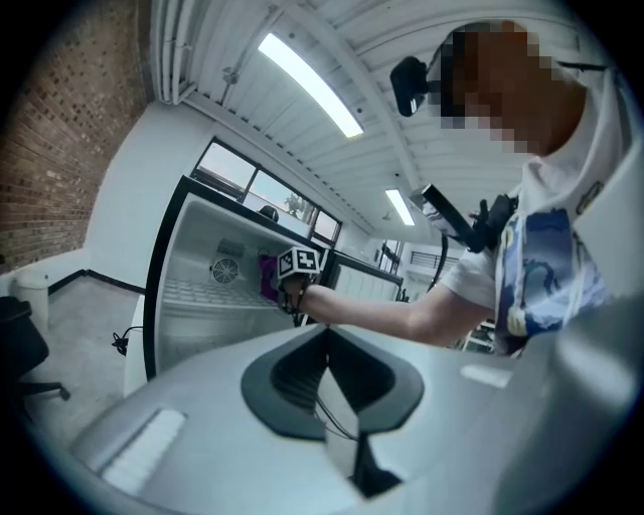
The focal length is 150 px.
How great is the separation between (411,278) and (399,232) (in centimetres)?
132.3

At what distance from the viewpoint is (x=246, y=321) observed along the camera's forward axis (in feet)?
1.59

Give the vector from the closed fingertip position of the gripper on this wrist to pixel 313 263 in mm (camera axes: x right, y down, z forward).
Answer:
(-37, -27, 261)

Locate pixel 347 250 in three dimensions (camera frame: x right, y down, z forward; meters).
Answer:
(0.585, -0.035, 3.929)

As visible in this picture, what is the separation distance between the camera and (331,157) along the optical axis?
2205 millimetres

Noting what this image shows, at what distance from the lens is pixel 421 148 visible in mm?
1448

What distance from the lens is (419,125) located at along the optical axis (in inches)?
45.84

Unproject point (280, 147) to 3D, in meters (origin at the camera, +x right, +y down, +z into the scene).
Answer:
(-0.771, -1.804, 2.258)

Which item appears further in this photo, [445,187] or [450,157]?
[445,187]

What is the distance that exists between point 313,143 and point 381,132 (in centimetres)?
101.6

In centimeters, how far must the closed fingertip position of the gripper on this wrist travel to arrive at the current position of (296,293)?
25.4

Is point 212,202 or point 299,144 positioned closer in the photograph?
point 212,202

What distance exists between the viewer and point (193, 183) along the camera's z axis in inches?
6.87

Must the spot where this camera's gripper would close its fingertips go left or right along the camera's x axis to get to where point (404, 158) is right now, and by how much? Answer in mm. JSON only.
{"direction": "right", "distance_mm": 913}

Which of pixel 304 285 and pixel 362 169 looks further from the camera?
pixel 362 169

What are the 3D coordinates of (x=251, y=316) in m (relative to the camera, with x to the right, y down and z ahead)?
(-0.269, 0.233, 0.497)

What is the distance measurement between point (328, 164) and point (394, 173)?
110.8cm

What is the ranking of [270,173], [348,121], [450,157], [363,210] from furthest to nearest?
[363,210], [270,173], [450,157], [348,121]

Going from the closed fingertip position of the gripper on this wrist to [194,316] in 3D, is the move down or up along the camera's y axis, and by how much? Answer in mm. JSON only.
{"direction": "down", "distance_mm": 145}

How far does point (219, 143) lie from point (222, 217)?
2736 millimetres

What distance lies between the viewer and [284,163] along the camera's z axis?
2.42 metres

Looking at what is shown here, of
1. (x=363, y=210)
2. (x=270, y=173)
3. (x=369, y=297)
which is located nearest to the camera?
(x=369, y=297)

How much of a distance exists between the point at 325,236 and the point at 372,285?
3428mm

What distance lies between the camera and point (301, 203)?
3250 millimetres

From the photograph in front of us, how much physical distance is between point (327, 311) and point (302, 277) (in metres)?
0.10

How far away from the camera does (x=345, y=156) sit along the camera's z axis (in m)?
2.09

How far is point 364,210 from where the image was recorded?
3.72m
